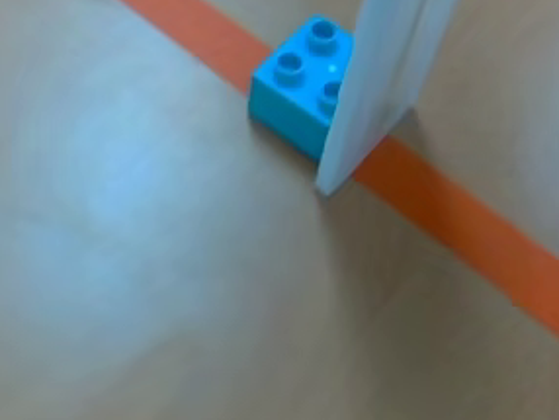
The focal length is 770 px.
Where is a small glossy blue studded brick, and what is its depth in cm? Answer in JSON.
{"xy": [301, 83], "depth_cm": 21.4}
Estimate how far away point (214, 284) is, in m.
0.202
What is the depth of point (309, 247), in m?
0.207
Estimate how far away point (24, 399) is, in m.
0.187
